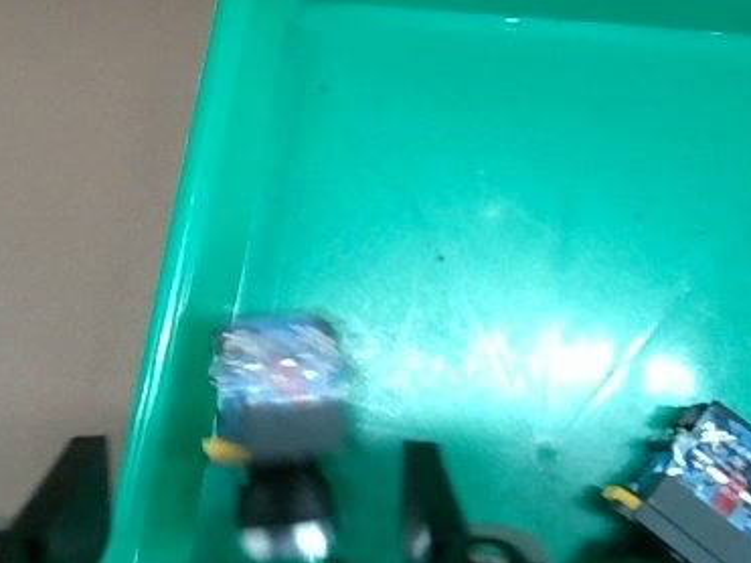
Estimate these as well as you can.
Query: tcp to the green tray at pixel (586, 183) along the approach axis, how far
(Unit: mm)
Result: The axial distance from the jaws to the green tray at pixel (586, 183) is 105 mm.
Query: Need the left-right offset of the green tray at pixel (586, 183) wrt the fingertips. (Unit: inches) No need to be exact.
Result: Measured left/right from the fingertips, the green tray at pixel (586, 183) sits 4 in to the right.
